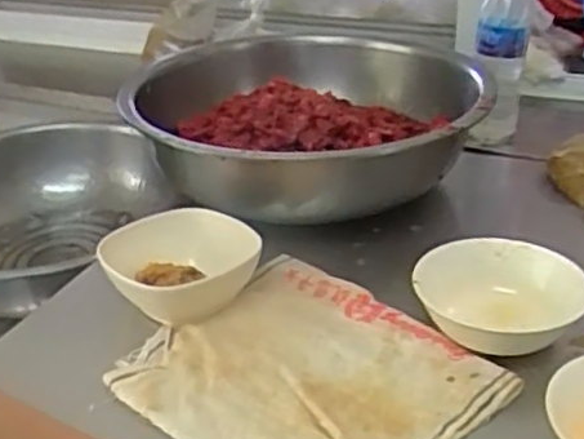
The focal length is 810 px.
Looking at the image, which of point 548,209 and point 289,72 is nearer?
point 548,209

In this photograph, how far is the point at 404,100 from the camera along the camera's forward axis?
3.424ft

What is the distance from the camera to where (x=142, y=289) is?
694mm

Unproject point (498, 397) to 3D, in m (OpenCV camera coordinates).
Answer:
(0.155, 0.133, 0.612)

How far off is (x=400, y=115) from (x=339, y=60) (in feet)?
0.369

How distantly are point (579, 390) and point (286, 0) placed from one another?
968mm

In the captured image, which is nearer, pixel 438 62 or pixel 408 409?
pixel 408 409

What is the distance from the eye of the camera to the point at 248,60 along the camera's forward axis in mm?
1061

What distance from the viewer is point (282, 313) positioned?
72.0cm

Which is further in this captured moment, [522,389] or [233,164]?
[233,164]

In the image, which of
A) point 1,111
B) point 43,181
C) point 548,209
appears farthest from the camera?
point 1,111

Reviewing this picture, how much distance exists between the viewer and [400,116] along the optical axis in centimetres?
103.8

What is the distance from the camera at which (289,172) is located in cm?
77.7

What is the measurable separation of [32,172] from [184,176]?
44.4cm

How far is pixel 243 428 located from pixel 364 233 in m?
0.328

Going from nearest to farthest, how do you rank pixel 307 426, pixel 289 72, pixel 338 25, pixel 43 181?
pixel 307 426 < pixel 289 72 < pixel 43 181 < pixel 338 25

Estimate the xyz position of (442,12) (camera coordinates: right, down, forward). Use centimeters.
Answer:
(24.7, -33.9, 133.8)

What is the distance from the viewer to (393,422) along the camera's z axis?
0.597 meters

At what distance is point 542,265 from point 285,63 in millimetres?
475

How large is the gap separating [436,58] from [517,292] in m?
0.395

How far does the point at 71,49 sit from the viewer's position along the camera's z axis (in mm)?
1441

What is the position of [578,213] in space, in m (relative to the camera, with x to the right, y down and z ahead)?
(0.310, -0.006, 0.887)

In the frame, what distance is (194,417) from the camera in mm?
606
